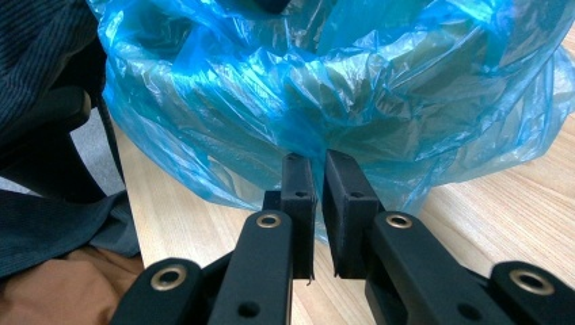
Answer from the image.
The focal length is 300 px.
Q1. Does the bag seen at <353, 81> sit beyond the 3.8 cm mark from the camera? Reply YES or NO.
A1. YES

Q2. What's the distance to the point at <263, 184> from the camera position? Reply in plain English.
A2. Looks like 14.5 cm.

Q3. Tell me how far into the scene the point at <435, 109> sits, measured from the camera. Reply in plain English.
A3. That's 9.8 cm.

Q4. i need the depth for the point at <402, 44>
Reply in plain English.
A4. The depth is 8.7 cm.

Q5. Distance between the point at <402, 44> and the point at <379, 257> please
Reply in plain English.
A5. Somewhere around 6.1 cm.

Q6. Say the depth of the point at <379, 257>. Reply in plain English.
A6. Approximately 7.2 cm.

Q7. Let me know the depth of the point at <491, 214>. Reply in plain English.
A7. That's 24.1 cm.

